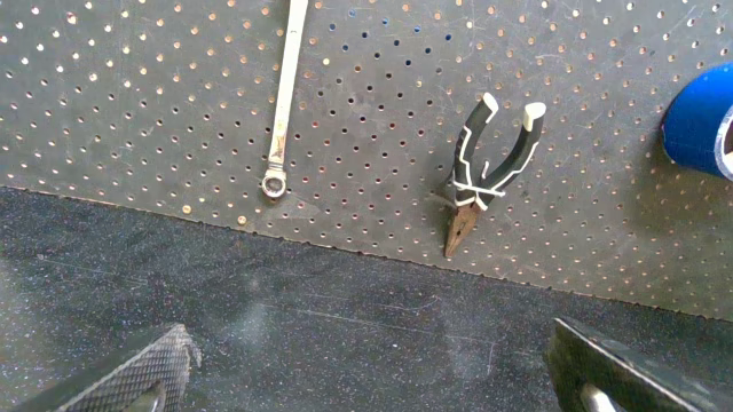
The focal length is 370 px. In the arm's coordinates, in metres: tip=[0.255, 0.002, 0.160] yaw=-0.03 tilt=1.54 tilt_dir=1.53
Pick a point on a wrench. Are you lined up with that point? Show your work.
Wrench: pixel (284, 96)
Going straight down, the gripper lands: below the picture
Gap right in the picture: about -0.076 m
Gap up in the picture: about 0.240 m
Picture right, in the arm's axes = (cos(yaw), sin(yaw)) = (cos(-0.03), sin(-0.03)) = (1.000, -0.030)
Picture up, in the arm's axes = (-sin(yaw), cos(yaw)) = (0.030, 1.000)
Move = gap right * picture right + gap up * picture up = -0.076 * (1.000, -0.030) + 0.240 * (0.030, 1.000) = (-0.069, 0.242) m
Goal = tip + move = (0.255, 0.002) + (-0.069, 0.242) = (0.186, 0.244) m
Length of the move = sqrt((-0.069)^2 + 0.242^2) = 0.252 m
Lined up (within 0.02 m)? 0.252 >= 0.02, so no
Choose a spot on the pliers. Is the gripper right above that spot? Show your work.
Pliers: pixel (464, 197)
Going straight down, the gripper lands: below the picture
Gap right in the picture: about 0.090 m
Gap up in the picture: about 0.216 m
Picture right, in the arm's axes = (cos(yaw), sin(yaw)) = (cos(-0.03), sin(-0.03)) = (1.000, -0.030)
Picture up, in the arm's axes = (-sin(yaw), cos(yaw)) = (0.030, 1.000)
Move = gap right * picture right + gap up * picture up = 0.090 * (1.000, -0.030) + 0.216 * (0.030, 1.000) = (0.096, 0.213) m
Goal = tip + move = (0.255, 0.002) + (0.096, 0.213) = (0.351, 0.215) m
Length of the move = sqrt(0.096^2 + 0.213^2) = 0.234 m
Lined up (within 0.02 m)? 0.234 >= 0.02, so no
